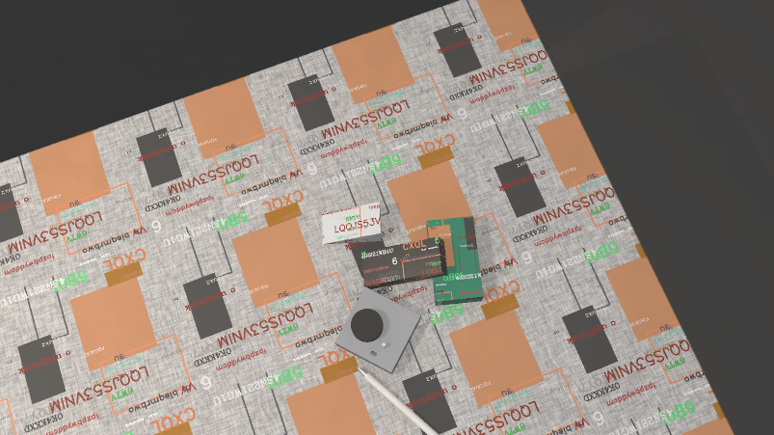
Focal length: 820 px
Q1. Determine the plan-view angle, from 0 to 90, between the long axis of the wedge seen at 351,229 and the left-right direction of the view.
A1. approximately 3°

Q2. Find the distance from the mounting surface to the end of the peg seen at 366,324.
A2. approximately 0.012 metres

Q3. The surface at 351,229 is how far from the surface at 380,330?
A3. approximately 0.137 metres

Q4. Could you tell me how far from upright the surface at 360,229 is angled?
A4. approximately 64°

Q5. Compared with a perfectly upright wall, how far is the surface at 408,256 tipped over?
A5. approximately 69°

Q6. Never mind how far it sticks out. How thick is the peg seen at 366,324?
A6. approximately 0.039 metres

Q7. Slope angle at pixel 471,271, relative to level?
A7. approximately 0°

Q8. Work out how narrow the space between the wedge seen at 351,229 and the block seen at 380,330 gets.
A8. approximately 0.063 metres

